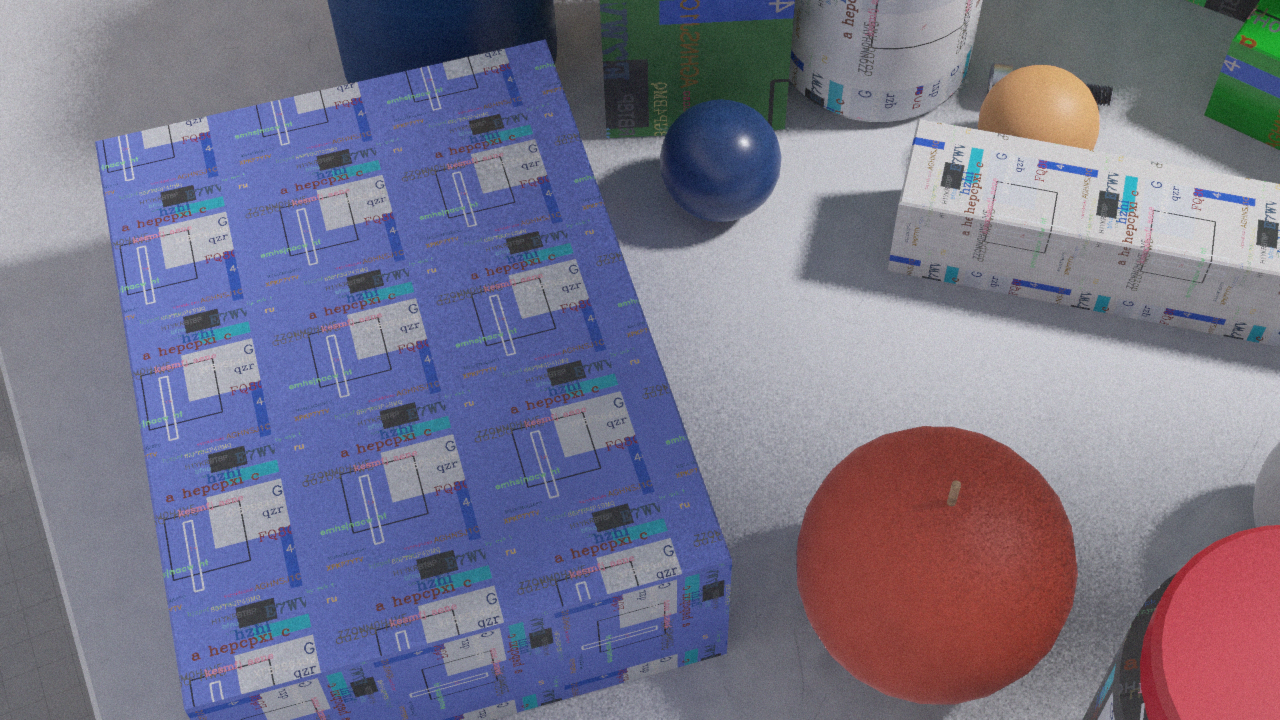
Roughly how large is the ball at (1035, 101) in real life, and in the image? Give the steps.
Real size: about 3.9 cm
Endpoints: (988, 93), (1098, 112)
Size in pixels = sqrt((1098 - 988)^2 + (112 - 93)^2) = 112 px
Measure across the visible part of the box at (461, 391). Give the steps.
Real size: about 15.3 cm
Endpoints: (146, 463), (655, 348)
Size in pixels = sqrt((655 - 146)^2 + (463 - 348)^2) = 522 px
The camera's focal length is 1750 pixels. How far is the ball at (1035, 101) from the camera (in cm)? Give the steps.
Depth = focal length * real size / size in pixels = 1750 * 3.9 / 112 = 60.9 cm
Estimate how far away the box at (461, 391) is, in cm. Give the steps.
Depth = focal length * real size / size in pixels = 1750 * 15.3 / 522 = 51.3 cm
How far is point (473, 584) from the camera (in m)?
0.49
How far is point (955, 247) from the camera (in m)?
0.60
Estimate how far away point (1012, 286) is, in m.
0.61
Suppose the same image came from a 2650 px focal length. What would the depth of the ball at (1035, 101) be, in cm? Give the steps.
Depth = focal length * real size / size in pixels = 2650 * 3.9 / 112 = 92.3 cm
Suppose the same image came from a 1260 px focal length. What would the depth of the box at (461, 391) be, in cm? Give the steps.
Depth = focal length * real size / size in pixels = 1260 * 15.3 / 522 = 36.9 cm
